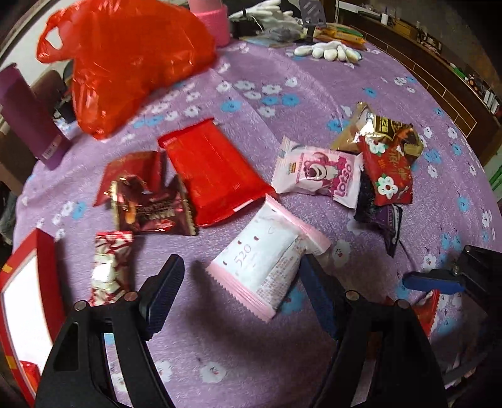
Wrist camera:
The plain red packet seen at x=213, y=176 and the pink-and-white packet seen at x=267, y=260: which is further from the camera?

The plain red packet

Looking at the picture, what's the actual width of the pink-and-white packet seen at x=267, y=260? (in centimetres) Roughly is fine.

5 cm

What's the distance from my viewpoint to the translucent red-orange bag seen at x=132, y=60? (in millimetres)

172 mm

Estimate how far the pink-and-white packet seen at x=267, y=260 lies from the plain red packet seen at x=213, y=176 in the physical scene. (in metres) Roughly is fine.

0.07 m

